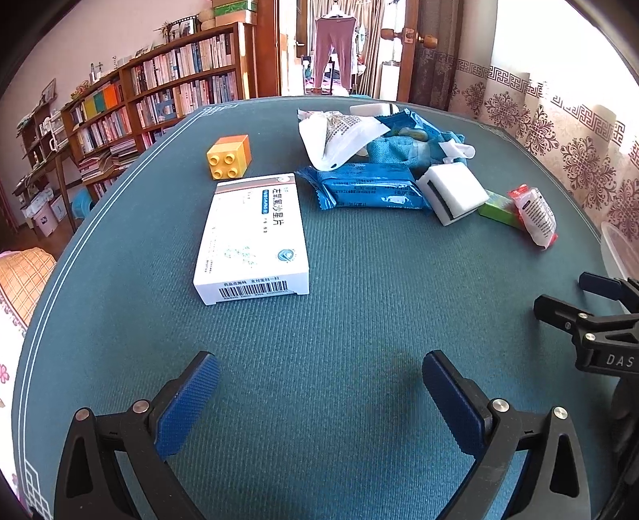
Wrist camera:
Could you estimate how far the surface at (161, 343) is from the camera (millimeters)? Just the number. 116
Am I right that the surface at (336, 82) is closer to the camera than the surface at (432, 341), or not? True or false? false
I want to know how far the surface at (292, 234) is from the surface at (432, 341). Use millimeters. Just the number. 100
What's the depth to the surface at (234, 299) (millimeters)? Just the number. 133
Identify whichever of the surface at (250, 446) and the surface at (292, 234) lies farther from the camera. surface at (292, 234)
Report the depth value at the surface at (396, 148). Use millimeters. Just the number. 206
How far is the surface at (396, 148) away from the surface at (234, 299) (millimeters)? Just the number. 187
